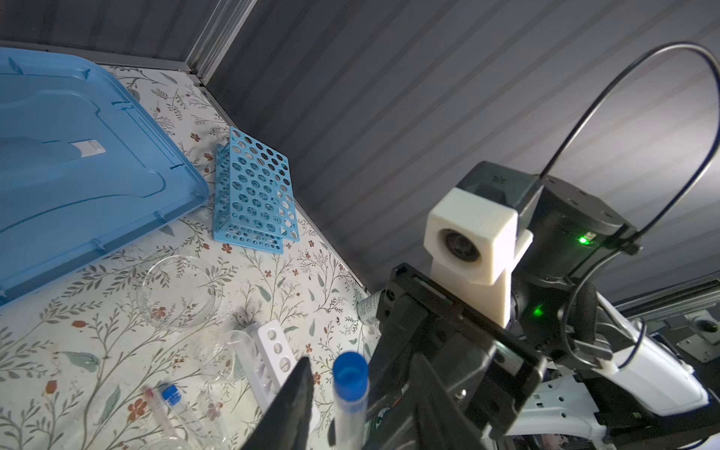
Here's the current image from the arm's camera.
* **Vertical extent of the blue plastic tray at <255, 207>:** 5.8 cm
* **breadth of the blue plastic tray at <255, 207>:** 13.4 cm
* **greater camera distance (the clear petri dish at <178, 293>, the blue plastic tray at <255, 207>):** the blue plastic tray
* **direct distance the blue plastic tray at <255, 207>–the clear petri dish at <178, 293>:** 15.5 cm
